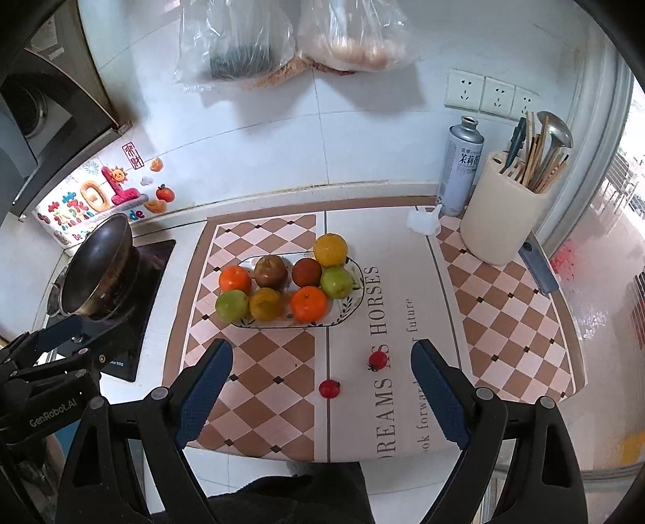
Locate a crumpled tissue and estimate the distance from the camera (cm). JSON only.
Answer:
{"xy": [422, 220], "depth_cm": 53.3}

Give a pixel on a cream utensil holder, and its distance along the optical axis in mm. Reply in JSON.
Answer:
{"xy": [504, 217], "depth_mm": 358}

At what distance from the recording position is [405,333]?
1.343 ft

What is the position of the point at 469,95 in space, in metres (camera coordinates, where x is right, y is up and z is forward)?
(0.312, 0.376, 0.352)

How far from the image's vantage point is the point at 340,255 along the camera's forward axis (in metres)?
0.438

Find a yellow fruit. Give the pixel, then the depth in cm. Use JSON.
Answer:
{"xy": [329, 250], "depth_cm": 43.4}

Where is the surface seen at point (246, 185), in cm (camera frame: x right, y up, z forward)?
(-18.8, 22.2, 58.3)

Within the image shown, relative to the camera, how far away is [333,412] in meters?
0.352

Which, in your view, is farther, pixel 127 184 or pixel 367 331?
pixel 127 184

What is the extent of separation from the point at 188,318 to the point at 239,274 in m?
0.165

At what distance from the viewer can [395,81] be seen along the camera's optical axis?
0.361 meters

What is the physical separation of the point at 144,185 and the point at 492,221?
84.6 centimetres

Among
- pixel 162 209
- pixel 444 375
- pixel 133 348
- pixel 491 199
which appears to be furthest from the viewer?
pixel 162 209

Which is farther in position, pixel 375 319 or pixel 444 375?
pixel 375 319

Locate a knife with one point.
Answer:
(538, 267)

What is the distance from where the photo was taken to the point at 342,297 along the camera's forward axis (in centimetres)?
42.9

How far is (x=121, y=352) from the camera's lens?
438 mm

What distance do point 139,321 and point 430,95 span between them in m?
0.830

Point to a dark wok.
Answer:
(96, 269)

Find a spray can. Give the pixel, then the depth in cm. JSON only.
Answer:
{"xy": [459, 169], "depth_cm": 43.9}

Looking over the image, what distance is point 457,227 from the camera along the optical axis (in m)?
0.525

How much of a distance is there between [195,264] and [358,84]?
1.786 ft

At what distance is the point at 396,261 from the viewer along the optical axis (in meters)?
0.495
